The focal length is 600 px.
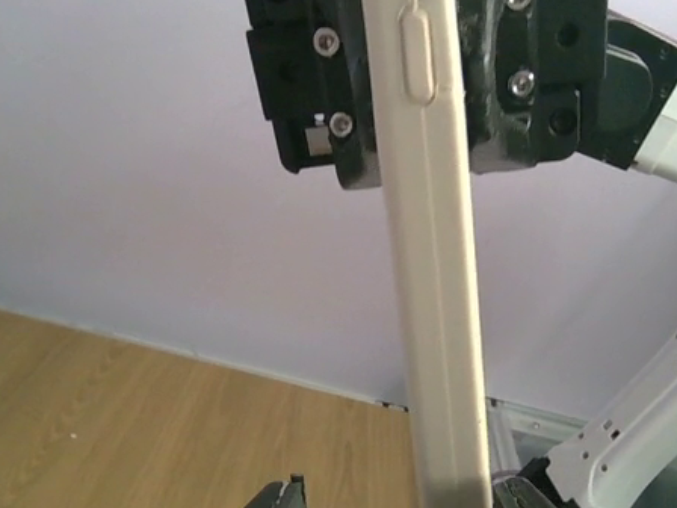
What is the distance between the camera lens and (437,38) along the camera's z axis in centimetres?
8.0

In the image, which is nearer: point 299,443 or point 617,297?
point 299,443

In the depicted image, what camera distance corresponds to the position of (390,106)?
82 mm

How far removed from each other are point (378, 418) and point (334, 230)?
9.13 inches

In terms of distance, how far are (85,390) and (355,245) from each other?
0.331m

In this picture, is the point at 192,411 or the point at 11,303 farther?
the point at 11,303

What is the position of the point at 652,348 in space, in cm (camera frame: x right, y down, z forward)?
(41.5, 12.4, 74.3)

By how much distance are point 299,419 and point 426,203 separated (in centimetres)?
62.1

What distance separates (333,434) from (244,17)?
44.8 cm

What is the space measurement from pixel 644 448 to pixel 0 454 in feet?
1.762

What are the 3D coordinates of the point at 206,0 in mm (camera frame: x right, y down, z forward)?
(-128, -247, 614)

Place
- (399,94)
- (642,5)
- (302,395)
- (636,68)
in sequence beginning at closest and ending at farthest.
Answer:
(399,94)
(636,68)
(642,5)
(302,395)

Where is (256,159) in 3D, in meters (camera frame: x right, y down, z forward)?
(-0.090, -0.104, 0.681)

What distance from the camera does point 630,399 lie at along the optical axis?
1.399ft

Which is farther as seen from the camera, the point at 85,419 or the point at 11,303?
the point at 11,303

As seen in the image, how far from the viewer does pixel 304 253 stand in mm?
716

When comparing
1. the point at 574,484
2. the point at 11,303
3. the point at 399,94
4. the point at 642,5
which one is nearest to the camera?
the point at 399,94

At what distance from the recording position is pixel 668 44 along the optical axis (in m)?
0.254

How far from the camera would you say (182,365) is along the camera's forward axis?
70.3 centimetres

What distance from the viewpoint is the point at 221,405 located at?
0.657m

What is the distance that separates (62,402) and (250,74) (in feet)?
1.254

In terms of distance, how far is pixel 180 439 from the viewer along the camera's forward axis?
0.598m

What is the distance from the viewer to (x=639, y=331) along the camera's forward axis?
0.731 meters
